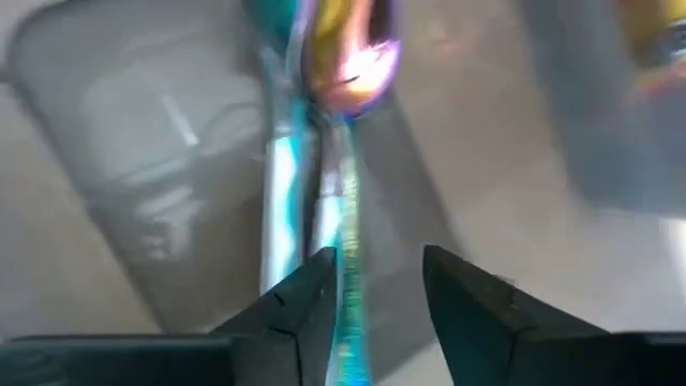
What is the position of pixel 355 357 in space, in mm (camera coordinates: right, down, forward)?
(3, 53, 114)

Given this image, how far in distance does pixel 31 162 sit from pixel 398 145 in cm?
12.8

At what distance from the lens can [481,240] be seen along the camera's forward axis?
6.39 inches

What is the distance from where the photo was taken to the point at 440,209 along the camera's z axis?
15.5 centimetres

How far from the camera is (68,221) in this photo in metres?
0.111

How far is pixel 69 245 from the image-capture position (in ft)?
0.364

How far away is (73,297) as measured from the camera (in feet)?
0.366

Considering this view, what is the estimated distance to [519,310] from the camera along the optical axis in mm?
64

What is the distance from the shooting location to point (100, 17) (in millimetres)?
113

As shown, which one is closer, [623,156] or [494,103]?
[494,103]

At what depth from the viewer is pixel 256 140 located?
0.129m

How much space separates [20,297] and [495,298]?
13.7cm

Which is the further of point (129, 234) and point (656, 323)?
point (656, 323)

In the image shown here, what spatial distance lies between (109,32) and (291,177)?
0.077m

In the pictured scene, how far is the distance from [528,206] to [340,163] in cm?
10.8

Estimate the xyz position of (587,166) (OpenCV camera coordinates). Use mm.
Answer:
(129, -16, 183)

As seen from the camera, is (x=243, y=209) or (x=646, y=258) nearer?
(x=243, y=209)

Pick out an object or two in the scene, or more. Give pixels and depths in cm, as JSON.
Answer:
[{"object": "iridescent utensil handle", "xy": [348, 216], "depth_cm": 11.6}, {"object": "teal handle", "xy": [345, 281], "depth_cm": 11.4}]
